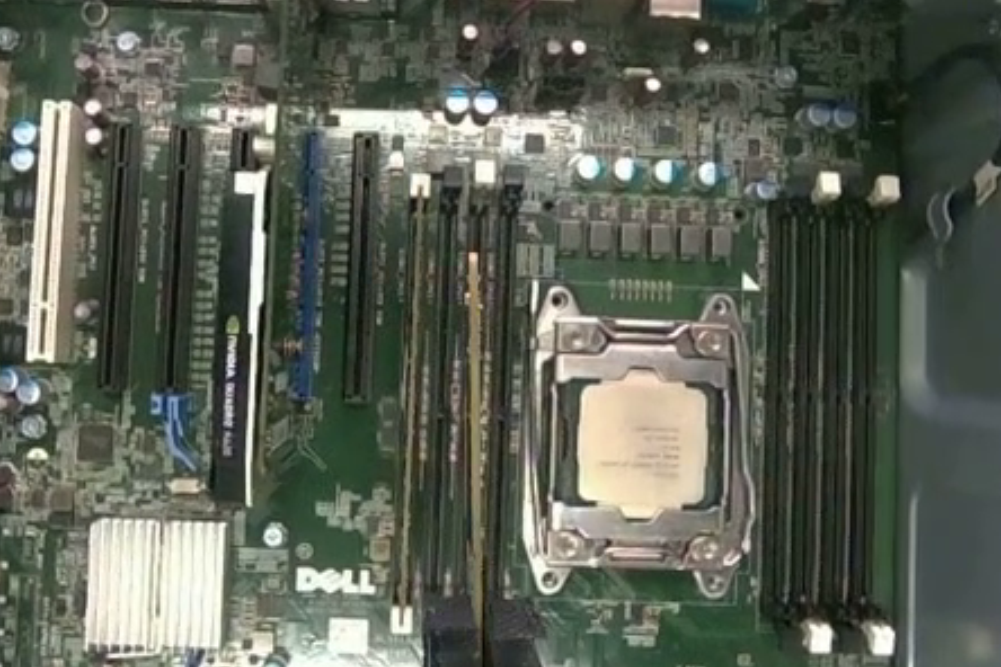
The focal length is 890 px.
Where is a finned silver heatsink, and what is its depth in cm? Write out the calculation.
Pixel: (158, 580)
Edges: (88, 584), (223, 590)
Span in pixels = √((223 - 88)² + (590 - 584)²) = 135 px
Real span ≈ 4.3 cm
Distance from the camera = focal length × real span / span in pixels = 890 × 4.3 / 135 = 28.3 cm
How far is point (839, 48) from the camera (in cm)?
31.4
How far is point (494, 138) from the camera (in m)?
0.308
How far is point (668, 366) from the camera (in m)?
0.299
